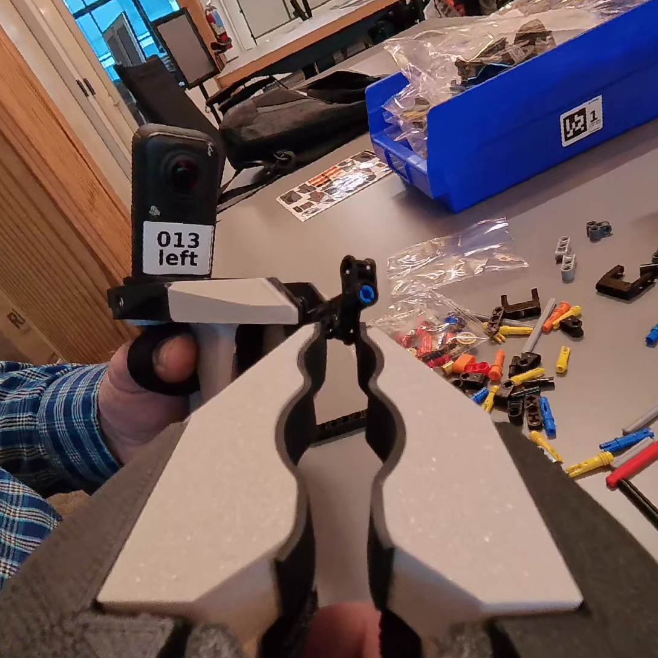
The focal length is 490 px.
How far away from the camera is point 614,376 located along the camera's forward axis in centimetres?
25.7

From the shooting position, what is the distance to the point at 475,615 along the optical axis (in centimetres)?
5.9

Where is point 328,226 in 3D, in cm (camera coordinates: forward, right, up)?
(60.2, 0.1, 11.9)

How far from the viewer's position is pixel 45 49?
4.685 meters

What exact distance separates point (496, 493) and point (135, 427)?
233 mm

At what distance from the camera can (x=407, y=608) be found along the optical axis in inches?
2.71

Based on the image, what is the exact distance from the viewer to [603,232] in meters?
0.360

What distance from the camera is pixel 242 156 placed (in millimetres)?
894

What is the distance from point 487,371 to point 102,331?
652mm

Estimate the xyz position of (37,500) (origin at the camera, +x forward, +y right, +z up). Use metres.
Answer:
(0.296, -0.179, -0.107)

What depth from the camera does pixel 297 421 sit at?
99mm

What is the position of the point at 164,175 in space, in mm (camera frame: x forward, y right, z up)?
(270, -86, 79)

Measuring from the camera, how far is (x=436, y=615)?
2.55 inches

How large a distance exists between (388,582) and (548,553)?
2.4cm

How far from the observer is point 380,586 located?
7.4 cm
